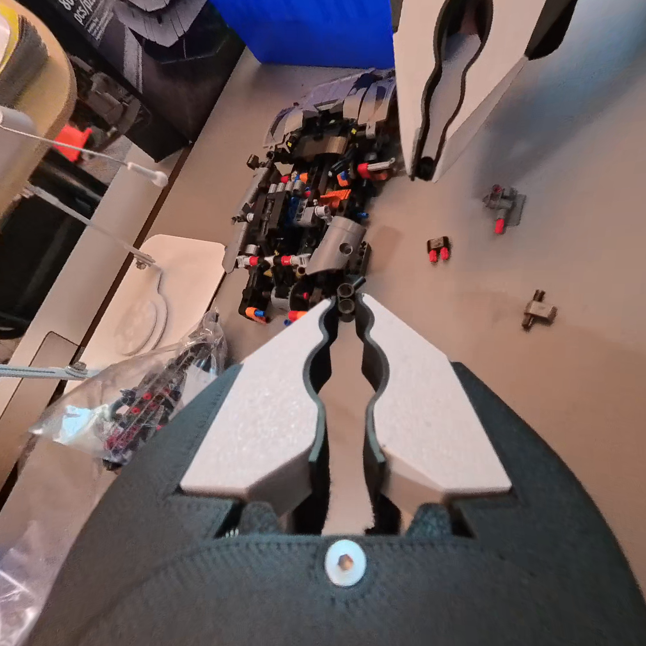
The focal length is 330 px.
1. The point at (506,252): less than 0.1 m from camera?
no
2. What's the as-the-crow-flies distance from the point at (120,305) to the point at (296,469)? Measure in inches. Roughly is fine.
16 in
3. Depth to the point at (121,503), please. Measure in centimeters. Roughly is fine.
6 cm
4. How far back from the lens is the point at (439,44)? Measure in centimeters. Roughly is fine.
16 cm
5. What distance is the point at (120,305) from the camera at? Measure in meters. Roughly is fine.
0.41 m
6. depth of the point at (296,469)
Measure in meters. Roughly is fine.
0.07 m
